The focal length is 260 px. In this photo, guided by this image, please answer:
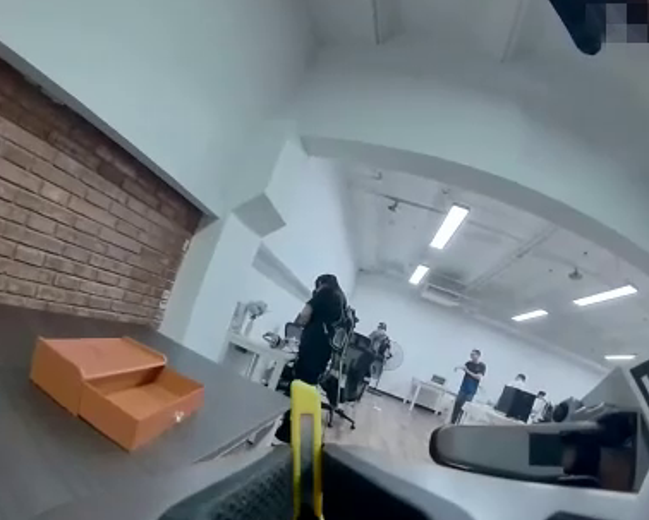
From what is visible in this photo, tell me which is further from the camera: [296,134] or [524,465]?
[296,134]

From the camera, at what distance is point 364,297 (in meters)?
5.573

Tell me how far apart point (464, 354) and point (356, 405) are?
280.9cm

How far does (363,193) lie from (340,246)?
96.1 cm

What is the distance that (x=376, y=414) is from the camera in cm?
378.6

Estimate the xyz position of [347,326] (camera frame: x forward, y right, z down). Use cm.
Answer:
(207.7, 19.7, 54.5)

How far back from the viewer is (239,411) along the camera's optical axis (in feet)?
1.779

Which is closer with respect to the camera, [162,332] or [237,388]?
[237,388]

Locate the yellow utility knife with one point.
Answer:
(303, 486)

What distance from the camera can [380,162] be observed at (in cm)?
168.2

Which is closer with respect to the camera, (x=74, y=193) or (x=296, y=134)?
(x=74, y=193)

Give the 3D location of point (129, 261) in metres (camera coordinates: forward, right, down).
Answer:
(1.044, -0.912, -0.031)

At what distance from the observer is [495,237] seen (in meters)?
3.704

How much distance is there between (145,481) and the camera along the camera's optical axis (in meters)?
0.201

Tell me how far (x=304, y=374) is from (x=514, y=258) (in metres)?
4.074

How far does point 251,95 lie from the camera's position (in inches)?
56.15

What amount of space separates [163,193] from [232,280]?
0.673 metres

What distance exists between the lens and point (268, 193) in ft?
4.829
